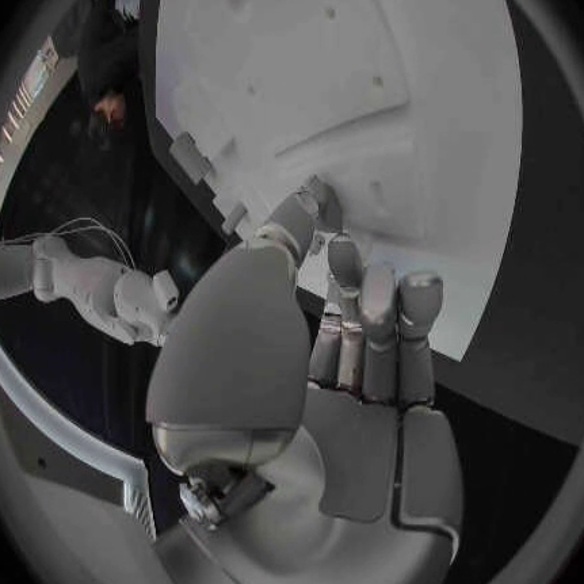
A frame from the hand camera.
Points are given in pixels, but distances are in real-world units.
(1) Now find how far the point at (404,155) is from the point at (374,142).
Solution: 0.7 in
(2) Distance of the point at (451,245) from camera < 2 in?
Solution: no
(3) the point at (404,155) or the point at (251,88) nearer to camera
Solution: the point at (404,155)
